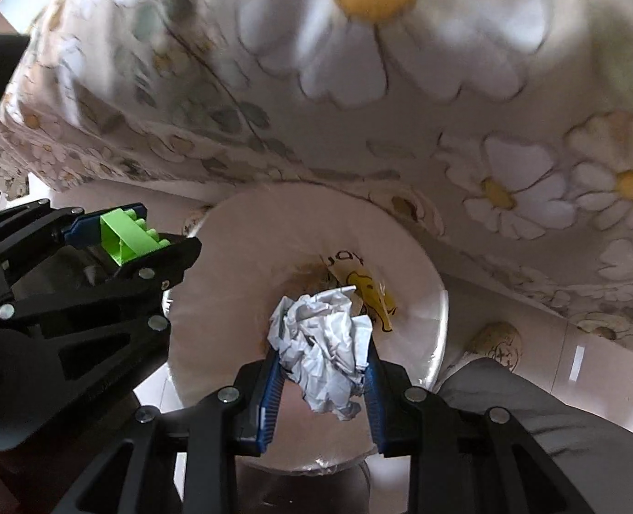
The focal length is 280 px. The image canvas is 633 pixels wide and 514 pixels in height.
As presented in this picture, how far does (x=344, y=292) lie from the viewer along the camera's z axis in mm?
124

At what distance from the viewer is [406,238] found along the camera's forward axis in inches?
8.22

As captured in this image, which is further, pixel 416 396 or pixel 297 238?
pixel 297 238

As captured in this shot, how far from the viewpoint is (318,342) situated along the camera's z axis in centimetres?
10.3

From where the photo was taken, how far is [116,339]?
70mm

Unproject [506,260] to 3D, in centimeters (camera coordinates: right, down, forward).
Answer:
(10.3, 0.0, 12.8)

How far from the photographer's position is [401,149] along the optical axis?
0.090 meters

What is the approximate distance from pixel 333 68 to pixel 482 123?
0.141 feet

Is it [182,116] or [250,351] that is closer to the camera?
[182,116]

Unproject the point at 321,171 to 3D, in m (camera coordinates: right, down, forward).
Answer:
(0.002, -0.043, 0.138)

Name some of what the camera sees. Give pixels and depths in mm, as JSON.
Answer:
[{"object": "cloth", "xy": [459, 82], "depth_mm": 52}, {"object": "brick", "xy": [131, 238], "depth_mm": 116}]

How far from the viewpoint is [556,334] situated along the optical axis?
0.397m

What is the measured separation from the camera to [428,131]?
2.90 inches

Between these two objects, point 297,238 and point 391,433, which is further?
point 297,238

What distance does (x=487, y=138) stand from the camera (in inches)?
2.52

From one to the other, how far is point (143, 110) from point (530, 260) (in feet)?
0.659

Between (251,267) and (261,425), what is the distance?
0.279 metres

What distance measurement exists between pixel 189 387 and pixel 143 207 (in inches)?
6.60
